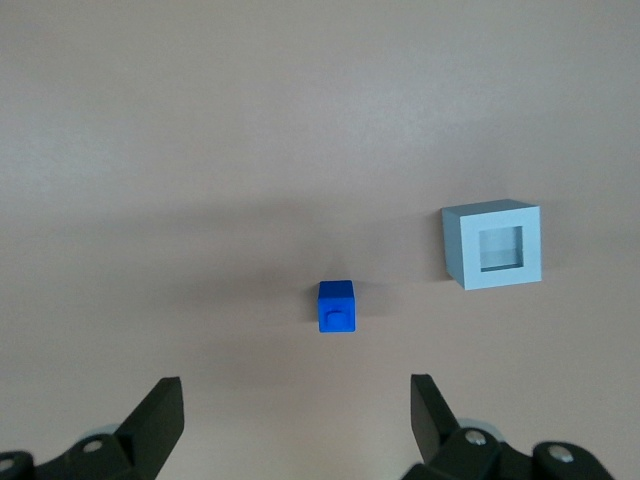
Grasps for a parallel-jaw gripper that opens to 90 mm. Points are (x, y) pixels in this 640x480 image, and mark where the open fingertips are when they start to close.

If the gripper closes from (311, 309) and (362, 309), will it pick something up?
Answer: Yes

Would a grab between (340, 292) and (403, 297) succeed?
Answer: No

